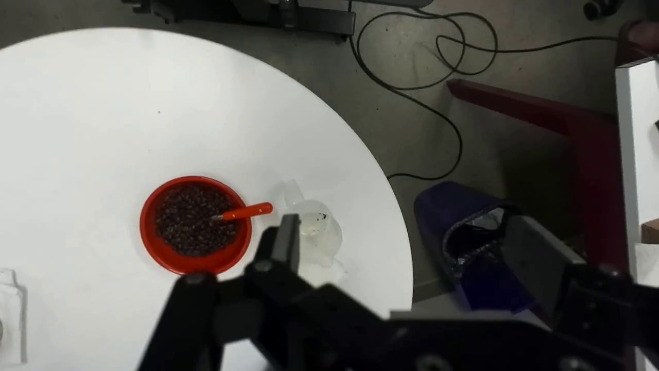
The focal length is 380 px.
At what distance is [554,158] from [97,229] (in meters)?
1.472

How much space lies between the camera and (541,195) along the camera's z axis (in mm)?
1446

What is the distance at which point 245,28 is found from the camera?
47.75 inches

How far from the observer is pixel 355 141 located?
0.612 m

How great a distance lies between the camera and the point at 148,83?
565 mm

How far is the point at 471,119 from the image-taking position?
1348 millimetres

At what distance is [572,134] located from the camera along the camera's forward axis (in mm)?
763

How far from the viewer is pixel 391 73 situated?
1.290 m

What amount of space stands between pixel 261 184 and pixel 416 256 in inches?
39.21

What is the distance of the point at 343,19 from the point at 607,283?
120.0 cm

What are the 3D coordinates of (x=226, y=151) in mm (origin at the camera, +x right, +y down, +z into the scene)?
(-163, -56, 600)

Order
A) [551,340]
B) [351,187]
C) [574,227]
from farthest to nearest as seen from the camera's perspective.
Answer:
[574,227] → [351,187] → [551,340]

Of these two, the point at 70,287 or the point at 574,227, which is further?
the point at 574,227

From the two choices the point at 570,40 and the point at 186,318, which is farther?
the point at 570,40

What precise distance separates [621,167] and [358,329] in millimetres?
781

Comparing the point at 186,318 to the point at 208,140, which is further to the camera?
the point at 208,140

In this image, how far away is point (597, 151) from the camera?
0.710 metres

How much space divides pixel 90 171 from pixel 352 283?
1.532 feet

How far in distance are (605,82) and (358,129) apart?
91.4 cm

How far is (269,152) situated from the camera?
607 mm

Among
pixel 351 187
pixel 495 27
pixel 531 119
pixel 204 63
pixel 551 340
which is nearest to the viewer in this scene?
pixel 551 340

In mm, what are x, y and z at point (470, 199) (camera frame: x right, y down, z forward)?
(435, 40, 1162)

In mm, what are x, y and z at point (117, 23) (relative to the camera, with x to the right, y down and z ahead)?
(-662, -509, 1181)
